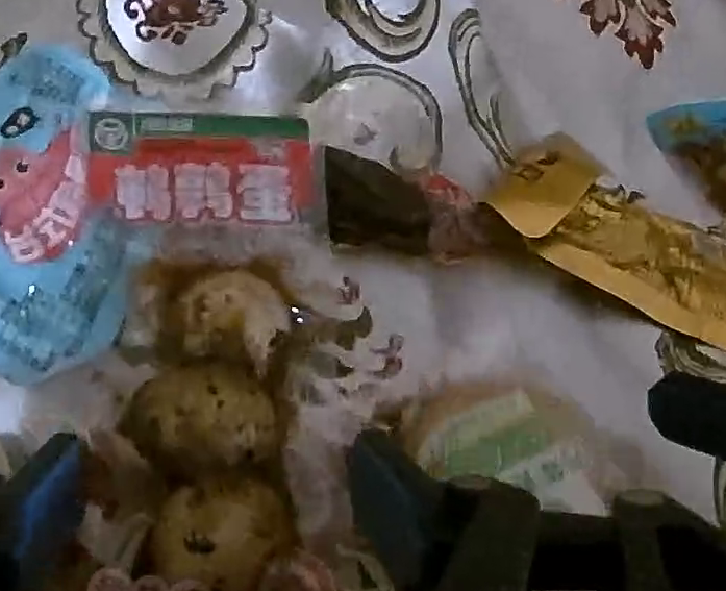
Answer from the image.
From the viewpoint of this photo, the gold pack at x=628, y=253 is 24.0 centimetres away.
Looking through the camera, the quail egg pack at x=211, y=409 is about 16.0 centimetres away.
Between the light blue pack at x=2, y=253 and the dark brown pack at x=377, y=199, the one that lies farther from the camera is the dark brown pack.
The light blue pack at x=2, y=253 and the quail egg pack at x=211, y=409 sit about 6.2 centimetres from each other.
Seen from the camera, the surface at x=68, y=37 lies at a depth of 21.2 centimetres.
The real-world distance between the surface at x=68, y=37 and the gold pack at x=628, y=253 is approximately 18.8 centimetres.
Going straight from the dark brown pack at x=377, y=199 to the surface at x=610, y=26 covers 14.8 centimetres.
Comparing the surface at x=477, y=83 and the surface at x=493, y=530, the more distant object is the surface at x=477, y=83.
